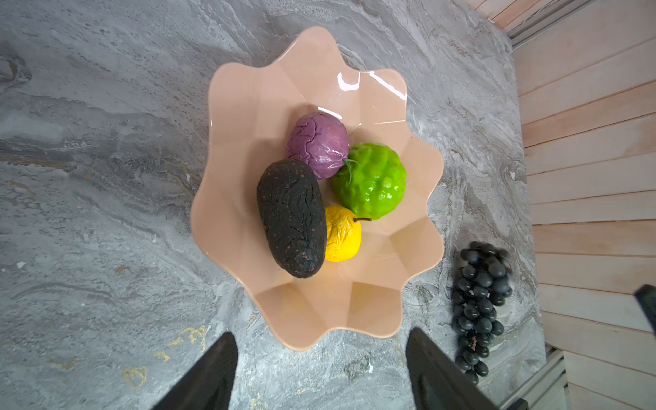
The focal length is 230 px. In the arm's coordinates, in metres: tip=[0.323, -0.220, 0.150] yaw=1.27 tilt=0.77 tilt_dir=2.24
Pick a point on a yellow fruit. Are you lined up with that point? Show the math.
Yellow fruit: at (344, 228)
Where the gripper would land, going straight down: (263, 302)
Offset right in the image ≈ 0.069 m
Offset up in the image ≈ 0.052 m
Image right, in the arm's axes = (cos(yaw), sin(yaw)) = (cos(1.27), sin(1.27)) = (0.296, 0.955)
Image up, in the arm's axes = (-sin(yaw), cos(yaw)) = (-0.955, 0.296)
Move = offset right × image right + offset up × image up = 0.069 × (0.296, 0.955) + 0.052 × (-0.955, 0.296) = (-0.029, 0.081) m
New position = tip + move = (0.323, -0.220) + (-0.029, 0.081) = (0.294, -0.139) m
Distance to move = √((-0.029)² + 0.081²) = 0.086 m
Lined up (within 0.02 m)? 0.086 ≥ 0.02, so no
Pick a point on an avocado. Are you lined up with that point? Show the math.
Avocado: at (290, 204)
Where the gripper would land, going straight down: (263, 302)
Offset right in the image ≈ 0.014 m
Offset up in the image ≈ 0.066 m
Image right, in the arm's axes = (cos(yaw), sin(yaw)) = (cos(1.27), sin(1.27)) = (0.296, 0.955)
Image up, in the arm's axes = (-sin(yaw), cos(yaw)) = (-0.955, 0.296)
Move = offset right × image right + offset up × image up = 0.014 × (0.296, 0.955) + 0.066 × (-0.955, 0.296) = (-0.059, 0.033) m
New position = tip + move = (0.323, -0.220) + (-0.059, 0.033) = (0.264, -0.187) m
Distance to move = √((-0.059)² + 0.033²) = 0.068 m
Lined up (within 0.02 m)? 0.068 ≥ 0.02, so no
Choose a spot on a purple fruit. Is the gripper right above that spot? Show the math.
Purple fruit: at (317, 144)
Where the gripper would land, going straight down: (263, 302)
Offset right in the image ≈ 0.041 m
Offset up in the image ≈ 0.117 m
Image right, in the arm's axes = (cos(yaw), sin(yaw)) = (cos(1.27), sin(1.27)) = (0.296, 0.955)
Image up, in the arm's axes = (-sin(yaw), cos(yaw)) = (-0.955, 0.296)
Move = offset right × image right + offset up × image up = 0.041 × (0.296, 0.955) + 0.117 × (-0.955, 0.296) = (-0.100, 0.074) m
New position = tip + move = (0.323, -0.220) + (-0.100, 0.074) = (0.223, -0.146) m
Distance to move = √((-0.100)² + 0.074²) = 0.124 m
Lined up (within 0.02 m)? 0.124 ≥ 0.02, so no
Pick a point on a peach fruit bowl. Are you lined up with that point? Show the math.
Peach fruit bowl: at (349, 296)
Where the gripper would land, going straight down: (263, 302)
Offset right in the image ≈ 0.090 m
Offset up in the image ≈ -0.009 m (measured in the arm's xy plane; from this camera angle, the point appears above the landing spot)
Image right, in the arm's axes = (cos(yaw), sin(yaw)) = (cos(1.27), sin(1.27)) = (0.296, 0.955)
Image up, in the arm's axes = (-sin(yaw), cos(yaw)) = (-0.955, 0.296)
Move = offset right × image right + offset up × image up = 0.090 × (0.296, 0.955) + (-0.009) × (-0.955, 0.296) = (0.035, 0.083) m
New position = tip + move = (0.323, -0.220) + (0.035, 0.083) = (0.358, -0.137) m
Distance to move = √(0.035² + 0.083²) = 0.090 m
Lined up (within 0.02 m)? 0.090 ≥ 0.02, so no
